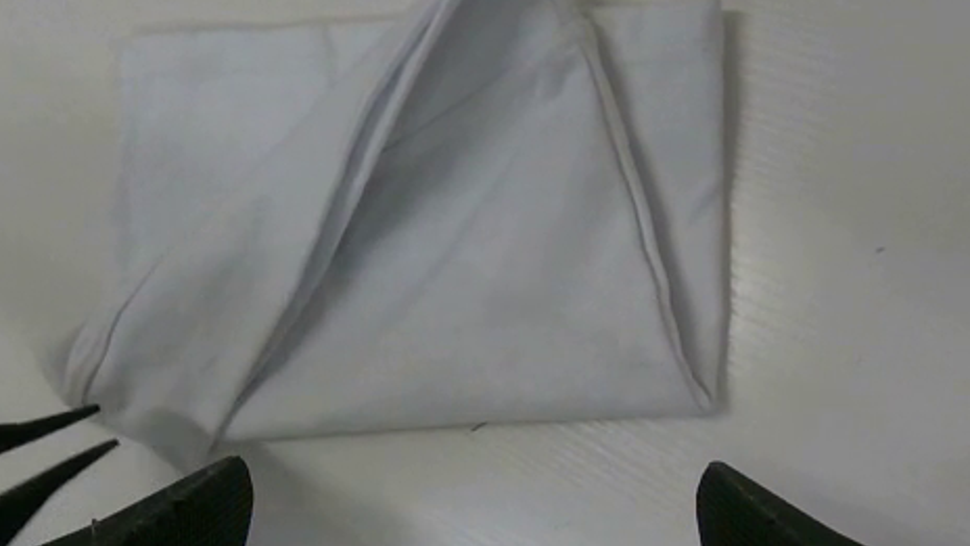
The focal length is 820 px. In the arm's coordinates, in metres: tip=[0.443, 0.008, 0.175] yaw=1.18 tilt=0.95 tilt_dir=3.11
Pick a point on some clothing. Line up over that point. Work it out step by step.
Clothing: at (444, 233)
Spot straight below the gripper: (691, 425)
Gap right in the picture ≈ -0.100 m
Gap up in the picture ≈ 0.075 m
Picture right, in the arm's axes = (cos(yaw), sin(yaw)) = (cos(1.18), sin(1.18)) = (0.381, 0.925)
Picture up, in the arm's axes = (-sin(yaw), cos(yaw)) = (-0.925, 0.381)
Move = gap right × picture right + gap up × picture up = -0.100 × (0.381, 0.925) + 0.075 × (-0.925, 0.381) = (-0.107, -0.064) m
Target = tip + move = (0.443, 0.008) + (-0.107, -0.064) = (0.336, -0.056) m
Distance to move = √((-0.107)² + (-0.064)²) = 0.125 m
Already lined up (within 0.02 m)? 0.125 ≥ 0.02, so no
